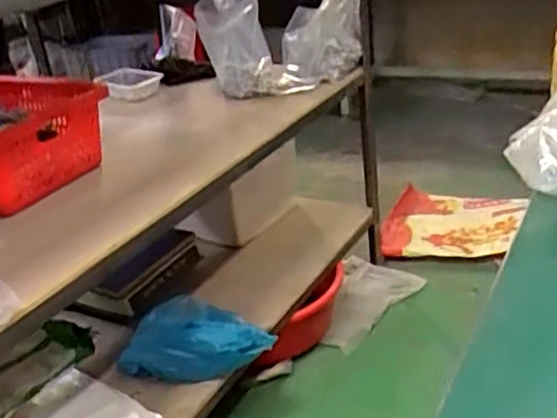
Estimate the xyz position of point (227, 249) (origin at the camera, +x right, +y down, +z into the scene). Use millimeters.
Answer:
(-130, 105, 1702)

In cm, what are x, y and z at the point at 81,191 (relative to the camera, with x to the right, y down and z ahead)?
(-34.7, -3.1, 117.6)

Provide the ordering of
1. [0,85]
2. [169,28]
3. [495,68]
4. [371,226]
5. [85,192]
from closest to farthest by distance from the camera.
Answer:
[85,192] < [0,85] < [371,226] < [169,28] < [495,68]

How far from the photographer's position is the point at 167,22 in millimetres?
1982

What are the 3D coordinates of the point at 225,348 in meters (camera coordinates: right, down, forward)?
(-0.095, 0.253, 1.192)

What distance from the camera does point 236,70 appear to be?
61.70 inches

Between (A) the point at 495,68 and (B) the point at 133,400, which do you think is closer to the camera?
(B) the point at 133,400

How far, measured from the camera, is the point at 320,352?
156.7 centimetres

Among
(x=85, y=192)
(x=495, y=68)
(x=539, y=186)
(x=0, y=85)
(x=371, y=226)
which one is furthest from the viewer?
(x=495, y=68)

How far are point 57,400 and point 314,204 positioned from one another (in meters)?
0.86

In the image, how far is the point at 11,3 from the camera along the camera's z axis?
75.2 centimetres

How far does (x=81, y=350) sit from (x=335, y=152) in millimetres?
1492

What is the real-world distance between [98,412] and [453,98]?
205.4cm

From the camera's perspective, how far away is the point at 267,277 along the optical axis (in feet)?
5.18

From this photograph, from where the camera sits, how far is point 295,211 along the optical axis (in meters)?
1.80

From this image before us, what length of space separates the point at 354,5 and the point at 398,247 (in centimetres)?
73.9

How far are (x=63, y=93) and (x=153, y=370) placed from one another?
0.54m

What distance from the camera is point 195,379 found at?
4.031 feet

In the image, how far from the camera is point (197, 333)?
1.22 m

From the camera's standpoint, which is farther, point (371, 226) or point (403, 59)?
point (403, 59)

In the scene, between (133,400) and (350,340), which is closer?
(133,400)

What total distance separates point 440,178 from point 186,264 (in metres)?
1.15

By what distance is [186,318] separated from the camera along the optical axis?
49.96 inches
